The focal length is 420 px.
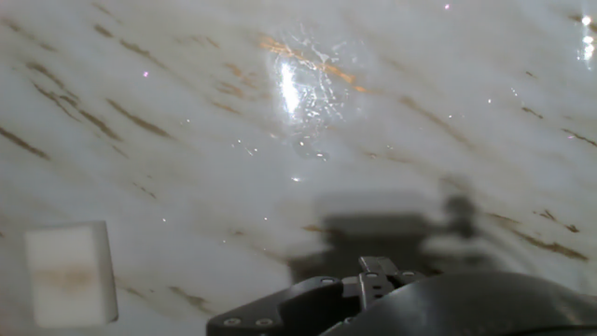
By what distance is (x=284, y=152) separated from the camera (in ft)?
1.37

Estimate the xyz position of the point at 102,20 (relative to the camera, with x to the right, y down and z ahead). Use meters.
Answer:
(-0.197, -0.146, 0.413)

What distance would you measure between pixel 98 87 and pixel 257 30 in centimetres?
16.7

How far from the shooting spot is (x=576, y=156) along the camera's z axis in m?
0.41

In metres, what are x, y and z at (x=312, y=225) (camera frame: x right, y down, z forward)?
(0.008, 0.055, 0.420)

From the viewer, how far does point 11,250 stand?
430mm

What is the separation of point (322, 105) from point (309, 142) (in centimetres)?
3.8

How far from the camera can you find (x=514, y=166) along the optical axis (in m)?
0.41

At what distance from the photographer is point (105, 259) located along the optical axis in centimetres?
41.6

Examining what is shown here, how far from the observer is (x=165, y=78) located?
415mm

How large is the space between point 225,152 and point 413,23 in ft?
0.72

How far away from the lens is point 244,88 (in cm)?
41.4

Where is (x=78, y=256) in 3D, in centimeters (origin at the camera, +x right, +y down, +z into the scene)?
(-21.3, 8.2, 40.1)

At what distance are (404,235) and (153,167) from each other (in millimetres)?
258

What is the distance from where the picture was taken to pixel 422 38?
406mm

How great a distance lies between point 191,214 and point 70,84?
6.87 inches

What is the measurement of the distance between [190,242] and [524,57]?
371 millimetres

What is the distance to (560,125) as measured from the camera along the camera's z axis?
0.41 meters
